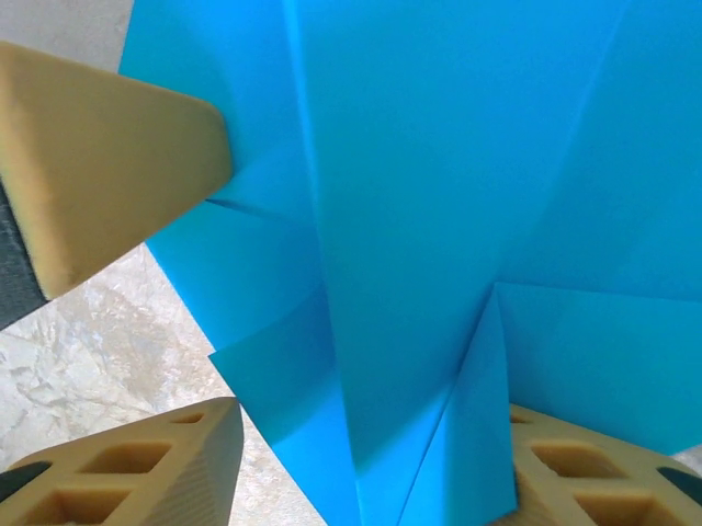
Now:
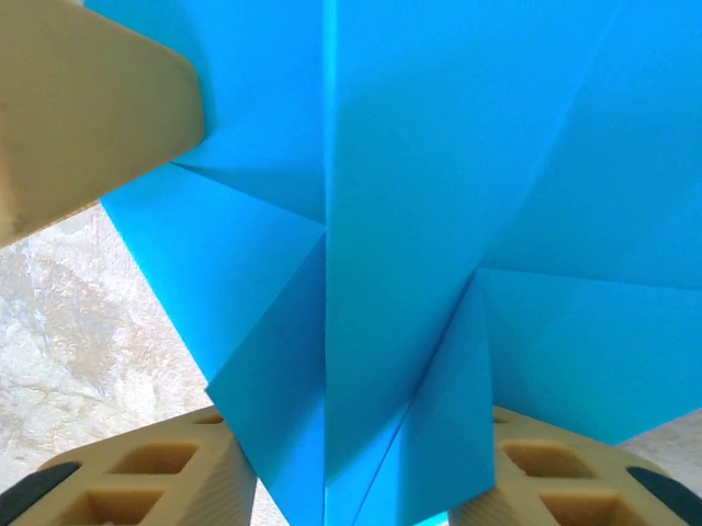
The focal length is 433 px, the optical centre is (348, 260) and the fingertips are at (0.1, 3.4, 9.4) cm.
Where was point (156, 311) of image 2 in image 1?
[200, 333]
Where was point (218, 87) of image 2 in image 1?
[246, 132]
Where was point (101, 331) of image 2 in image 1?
[152, 351]
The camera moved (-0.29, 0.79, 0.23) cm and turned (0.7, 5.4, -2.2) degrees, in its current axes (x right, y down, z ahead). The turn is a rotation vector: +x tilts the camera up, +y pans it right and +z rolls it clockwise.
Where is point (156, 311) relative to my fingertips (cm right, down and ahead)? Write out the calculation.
Match in image 1: (200, 333)
Lens distortion: small
Without the rotation = (200, 333) rotated by (-0.7, -5.4, 2.2) degrees = (149, 335)
Shift in y = 335 - 311 = 24 px
Pixels from centre = 335 - 260 = 75 px
Depth = (focal length × move down - pixels from centre × move ahead) / shift = (433 × 0.79 - 75 × 0.23) / 24 = (342.07 - 17.25) / 24 = 324.82 / 24 = 13.5 cm
Right of the camera = (x - centre x) × depth / focal length = (156 - 348) × 13.5 / 433 = -6.0 cm
Down from the camera = (y - centre y) × depth / focal length = (311 - 260) × 13.5 / 433 = 1.6 cm
From the fingertips = (right, down, depth) - fingertips = (-6.0, 1.6, 13.5) - (0.1, 3.4, 9.4) = (-6.1, -1.8, 4.1) cm
Would the fingertips close on that exact spot? no
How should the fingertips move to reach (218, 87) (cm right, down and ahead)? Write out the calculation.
Match in image 1: (246, 132)
Lens distortion: small
Without the rotation = (246, 132) rotated by (-0.7, -5.4, 2.2) degrees = (207, 130)
Shift in y = 130 - 87 = 43 px
Pixels from centre = 130 - 260 = -130 px
Depth = (focal length × move down - pixels from centre × move ahead) / shift = (433 × 0.79 - (-130) × 0.23) / 43 = (342.07 - (-29.9)) / 43 = 371.97 / 43 = 8.7 cm
Right of the camera = (x - centre x) × depth / focal length = (218 - 348) × 8.7 / 433 = -2.6 cm
Down from the camera = (y - centre y) × depth / focal length = (87 - 260) × 8.7 / 433 = -3.5 cm
From the fingertips = (right, down, depth) - fingertips = (-2.6, -3.5, 8.7) - (0.1, 3.4, 9.4) = (-2.7, -6.9, -0.7) cm
Would the fingertips close on that exact spot? no
